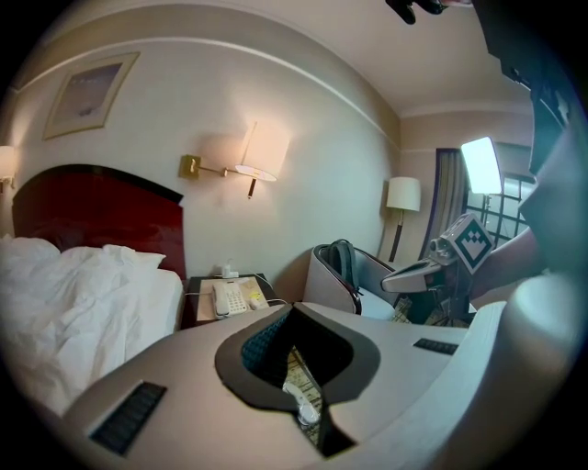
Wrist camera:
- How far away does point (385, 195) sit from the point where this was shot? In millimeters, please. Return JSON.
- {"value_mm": 1687}
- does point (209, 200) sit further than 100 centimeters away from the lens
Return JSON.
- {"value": false}
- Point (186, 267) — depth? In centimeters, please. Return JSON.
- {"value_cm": 76.7}
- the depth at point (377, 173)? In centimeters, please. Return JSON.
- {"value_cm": 148.2}
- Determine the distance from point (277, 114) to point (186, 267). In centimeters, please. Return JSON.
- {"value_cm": 120.4}
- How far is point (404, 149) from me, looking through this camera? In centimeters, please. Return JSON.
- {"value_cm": 165.9}
